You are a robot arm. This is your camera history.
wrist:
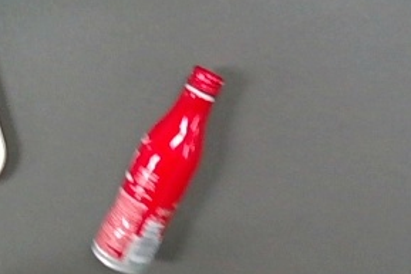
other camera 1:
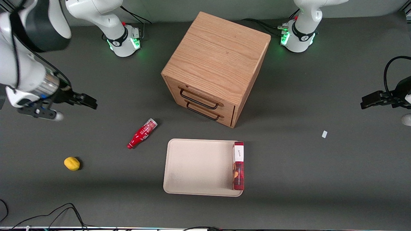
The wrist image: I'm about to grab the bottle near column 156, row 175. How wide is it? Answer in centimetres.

5.2 centimeters

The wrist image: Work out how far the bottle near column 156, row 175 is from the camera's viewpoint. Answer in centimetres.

45.4 centimeters

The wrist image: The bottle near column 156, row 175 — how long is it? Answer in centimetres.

19.0 centimeters

